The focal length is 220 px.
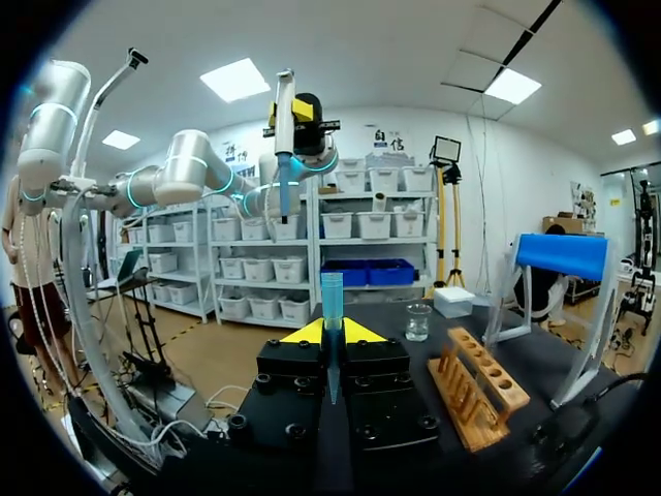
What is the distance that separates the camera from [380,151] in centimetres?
240.1

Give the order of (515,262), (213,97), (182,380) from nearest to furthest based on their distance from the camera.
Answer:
1. (515,262)
2. (182,380)
3. (213,97)

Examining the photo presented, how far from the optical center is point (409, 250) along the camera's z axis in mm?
2433

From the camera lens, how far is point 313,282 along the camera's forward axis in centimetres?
200.2

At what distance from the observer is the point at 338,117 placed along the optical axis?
7.980 feet

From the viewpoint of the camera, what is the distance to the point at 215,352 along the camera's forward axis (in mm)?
1547

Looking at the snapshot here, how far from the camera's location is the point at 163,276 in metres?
2.22

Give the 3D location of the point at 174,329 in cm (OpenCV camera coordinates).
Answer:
(-182.8, 100.3, 183.3)

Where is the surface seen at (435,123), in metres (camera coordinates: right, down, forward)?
(1.299, -1.514, 2.302)

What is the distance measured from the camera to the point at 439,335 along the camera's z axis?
1.620ft

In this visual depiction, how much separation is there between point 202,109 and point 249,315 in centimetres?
261.5

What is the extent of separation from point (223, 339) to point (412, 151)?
2.95 meters

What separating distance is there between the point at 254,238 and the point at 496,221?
294.0cm

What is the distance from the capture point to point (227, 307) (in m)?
2.09

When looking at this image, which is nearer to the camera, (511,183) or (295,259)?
(295,259)

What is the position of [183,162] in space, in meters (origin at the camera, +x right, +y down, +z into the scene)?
(-0.360, -0.186, 0.403)

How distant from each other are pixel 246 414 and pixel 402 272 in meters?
1.93

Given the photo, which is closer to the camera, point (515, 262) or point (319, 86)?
point (515, 262)

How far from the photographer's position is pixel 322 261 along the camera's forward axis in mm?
2373

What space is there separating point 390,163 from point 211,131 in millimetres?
2662

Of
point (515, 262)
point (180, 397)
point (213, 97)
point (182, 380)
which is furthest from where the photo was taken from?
point (213, 97)

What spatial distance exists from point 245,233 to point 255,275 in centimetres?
44.8

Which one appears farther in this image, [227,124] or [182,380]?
[227,124]
